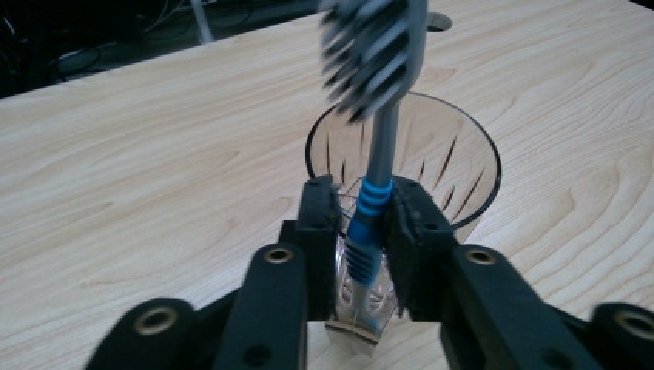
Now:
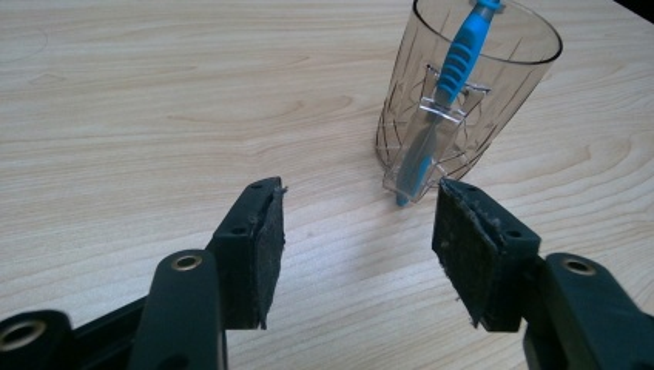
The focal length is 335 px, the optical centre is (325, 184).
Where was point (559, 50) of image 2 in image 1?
[498, 176]
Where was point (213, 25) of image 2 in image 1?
[129, 136]
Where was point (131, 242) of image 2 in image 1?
out of view
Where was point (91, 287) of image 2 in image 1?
out of view
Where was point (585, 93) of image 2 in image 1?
[557, 113]
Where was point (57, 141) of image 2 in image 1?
out of view
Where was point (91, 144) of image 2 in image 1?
out of view
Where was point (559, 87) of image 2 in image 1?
[526, 112]
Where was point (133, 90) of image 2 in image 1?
[40, 256]
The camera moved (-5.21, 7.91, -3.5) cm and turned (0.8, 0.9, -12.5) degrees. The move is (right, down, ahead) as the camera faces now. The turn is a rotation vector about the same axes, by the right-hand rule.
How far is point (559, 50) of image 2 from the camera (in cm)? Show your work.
Match in image 1: (498, 176)
Lens distortion: small
Corrected for the turn = (498, 176) rotated by (-0.8, -0.9, 12.5) degrees = (489, 217)
Disparity in y = 217 - 50 = 167 px
Pixels from centre = 217 - 184 = 33 px
Depth = (focal length * move down - pixels from centre * move ahead) / disparity = (335 * 7.91 - 33 * (-3.5)) / 167 = (2649.85 - (-115.5)) / 167 = 2765.35 / 167 = 16.6 cm
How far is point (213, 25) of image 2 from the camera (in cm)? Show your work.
Match in image 1: (129, 136)
Lens distortion: small
Corrected for the turn = (129, 136) rotated by (-0.8, -0.9, 12.5) degrees = (137, 98)
Disparity in x = 137 - 213 = -76 px
Pixels from centre = 137 - 325 = -188 px
Depth = (focal length * move right - pixels from centre * move ahead) / disparity = (335 * (-5.21) - (-188) * (-3.5)) / (-76) = (-1745.35 - 658) / (-76) = -2403.35 / (-76) = 31.6 cm
